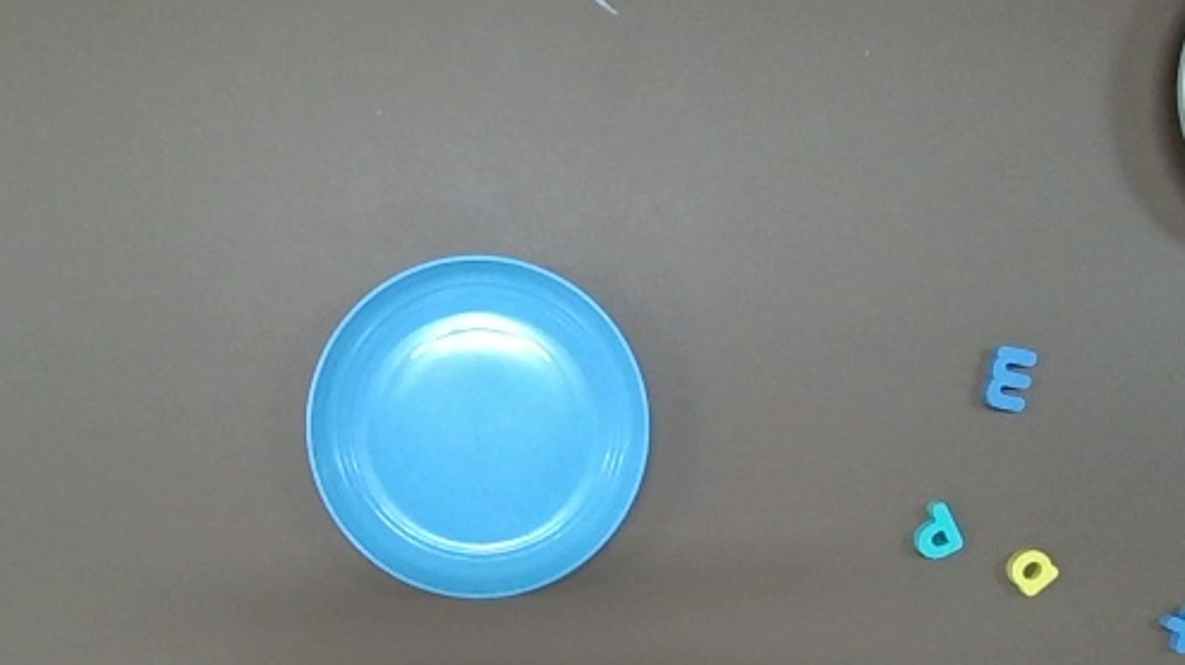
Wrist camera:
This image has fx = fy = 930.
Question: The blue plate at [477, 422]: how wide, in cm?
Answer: Something like 19.6cm.

